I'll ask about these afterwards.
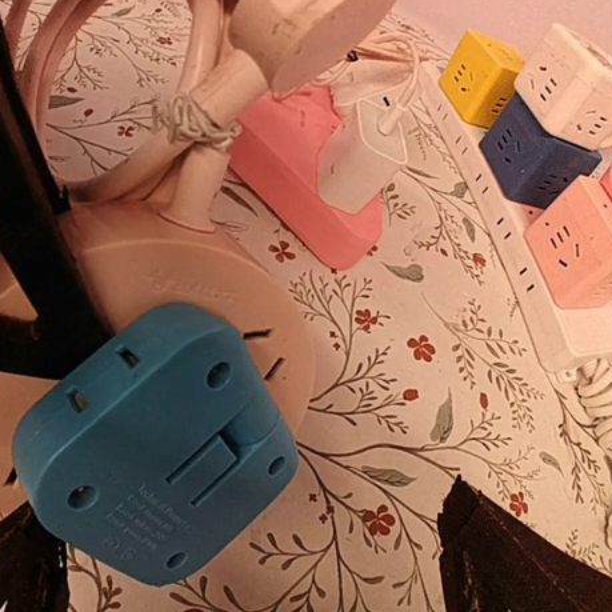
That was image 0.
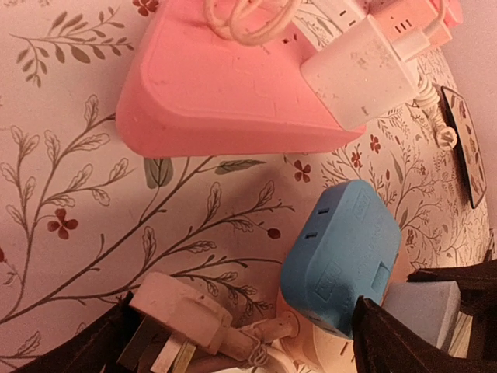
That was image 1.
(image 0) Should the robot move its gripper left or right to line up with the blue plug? Left.
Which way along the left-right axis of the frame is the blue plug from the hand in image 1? Right.
